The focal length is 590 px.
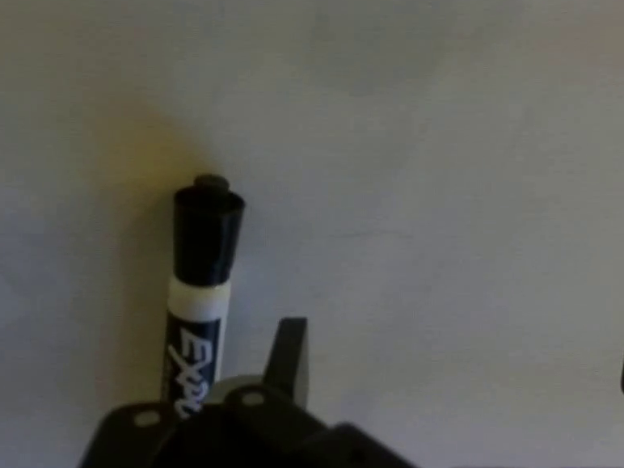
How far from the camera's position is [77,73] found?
0.496 ft

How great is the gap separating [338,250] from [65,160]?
0.262ft

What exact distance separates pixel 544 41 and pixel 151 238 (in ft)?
0.410

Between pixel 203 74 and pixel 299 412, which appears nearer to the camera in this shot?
pixel 299 412

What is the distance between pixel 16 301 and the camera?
176mm

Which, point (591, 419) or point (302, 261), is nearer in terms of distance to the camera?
point (302, 261)

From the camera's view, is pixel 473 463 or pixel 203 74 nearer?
pixel 203 74

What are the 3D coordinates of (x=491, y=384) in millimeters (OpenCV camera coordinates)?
(70, 58, 223)

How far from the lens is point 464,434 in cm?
23.4

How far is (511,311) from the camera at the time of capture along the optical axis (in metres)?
0.208

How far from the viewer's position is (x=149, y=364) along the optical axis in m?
0.194

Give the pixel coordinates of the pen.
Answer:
(200, 285)

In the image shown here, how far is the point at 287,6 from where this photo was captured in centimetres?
15.2

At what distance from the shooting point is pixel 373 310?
199 mm

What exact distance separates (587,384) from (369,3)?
6.74 inches

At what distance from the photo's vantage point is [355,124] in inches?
6.62

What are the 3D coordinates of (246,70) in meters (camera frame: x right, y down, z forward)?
(-0.017, -0.042, 0.157)

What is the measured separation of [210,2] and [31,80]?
0.047 meters
